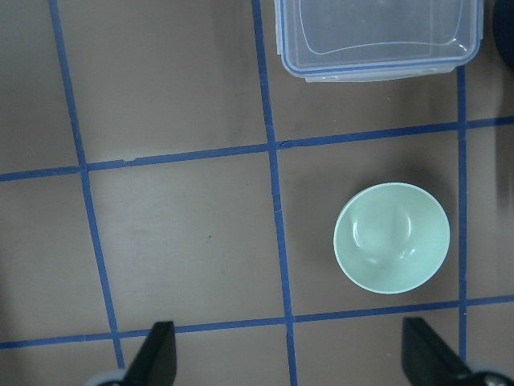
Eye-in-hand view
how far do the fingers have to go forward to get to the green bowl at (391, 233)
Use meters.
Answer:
0.321 m.
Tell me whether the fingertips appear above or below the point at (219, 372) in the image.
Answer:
In the image, the fingertips are above the point at (219, 372).
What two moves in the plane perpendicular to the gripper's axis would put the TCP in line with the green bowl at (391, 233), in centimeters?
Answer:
Go 15.8 cm to the right and 3.0 cm down.
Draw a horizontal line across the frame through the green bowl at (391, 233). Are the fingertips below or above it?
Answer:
The fingertips appear below the green bowl at (391, 233) in the frame.
